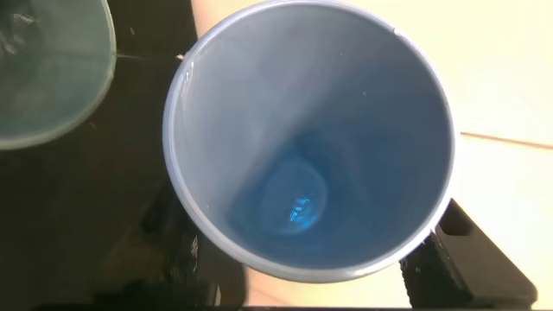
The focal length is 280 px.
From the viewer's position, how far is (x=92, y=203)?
0.218m

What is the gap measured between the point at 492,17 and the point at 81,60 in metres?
0.299

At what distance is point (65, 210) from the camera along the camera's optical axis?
0.659ft

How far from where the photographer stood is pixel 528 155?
0.235 meters

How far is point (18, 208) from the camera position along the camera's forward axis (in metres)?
0.176

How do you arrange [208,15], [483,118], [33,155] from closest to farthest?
[33,155] → [483,118] → [208,15]

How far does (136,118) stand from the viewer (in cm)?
23.9

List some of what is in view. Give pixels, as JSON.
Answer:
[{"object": "blue cup", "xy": [312, 148]}]

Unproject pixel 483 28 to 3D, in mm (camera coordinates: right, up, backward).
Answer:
(178, 111, -236)

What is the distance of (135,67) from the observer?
0.744 feet

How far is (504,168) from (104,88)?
11.84 inches

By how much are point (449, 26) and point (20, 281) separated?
0.381 metres

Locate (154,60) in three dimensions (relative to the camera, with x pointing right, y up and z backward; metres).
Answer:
(-0.103, 0.084, -0.240)

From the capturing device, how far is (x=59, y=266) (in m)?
0.203

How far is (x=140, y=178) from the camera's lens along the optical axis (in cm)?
25.2

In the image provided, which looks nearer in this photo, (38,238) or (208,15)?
(38,238)

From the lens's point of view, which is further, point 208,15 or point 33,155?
point 208,15

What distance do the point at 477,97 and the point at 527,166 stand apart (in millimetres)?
71
